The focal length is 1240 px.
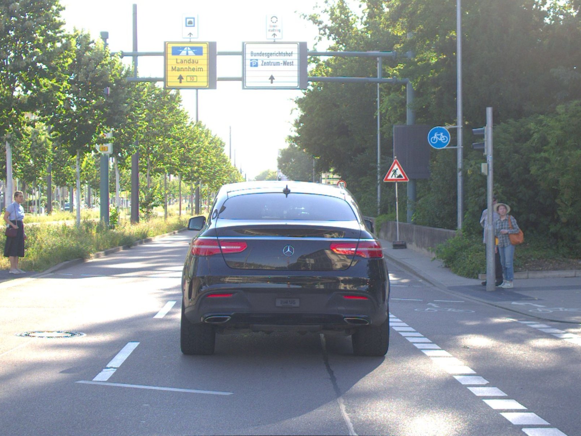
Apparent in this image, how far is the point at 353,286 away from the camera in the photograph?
1083 centimetres

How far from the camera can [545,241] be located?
28.1m

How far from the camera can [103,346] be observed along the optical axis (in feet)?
42.4

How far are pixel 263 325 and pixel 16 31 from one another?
62.9 ft

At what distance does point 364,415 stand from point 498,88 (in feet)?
86.5

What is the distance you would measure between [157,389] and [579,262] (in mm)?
18436

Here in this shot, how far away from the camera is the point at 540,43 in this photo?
3415 cm

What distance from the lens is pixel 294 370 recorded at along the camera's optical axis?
11.3 m

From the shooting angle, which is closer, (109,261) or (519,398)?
(519,398)

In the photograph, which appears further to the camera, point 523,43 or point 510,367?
point 523,43

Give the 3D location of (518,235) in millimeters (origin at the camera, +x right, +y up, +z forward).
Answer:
(4377, -341, 23905)

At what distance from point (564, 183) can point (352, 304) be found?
58.9 ft

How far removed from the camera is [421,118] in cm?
4470

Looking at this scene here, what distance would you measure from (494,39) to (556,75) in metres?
1.97

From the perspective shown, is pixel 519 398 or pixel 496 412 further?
pixel 519 398

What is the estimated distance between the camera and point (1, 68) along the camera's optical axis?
28.4 meters

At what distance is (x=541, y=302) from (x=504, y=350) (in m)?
7.89

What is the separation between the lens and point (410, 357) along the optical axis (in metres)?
12.4

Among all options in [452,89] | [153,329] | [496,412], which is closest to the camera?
[496,412]

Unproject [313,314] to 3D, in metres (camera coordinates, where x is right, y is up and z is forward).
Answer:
(0.20, -0.82, 10.68)

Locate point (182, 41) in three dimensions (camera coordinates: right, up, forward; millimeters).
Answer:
(-3848, 6241, 44370)

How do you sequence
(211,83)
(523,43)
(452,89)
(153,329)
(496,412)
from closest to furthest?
1. (496,412)
2. (153,329)
3. (523,43)
4. (452,89)
5. (211,83)

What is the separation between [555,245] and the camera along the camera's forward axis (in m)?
28.1
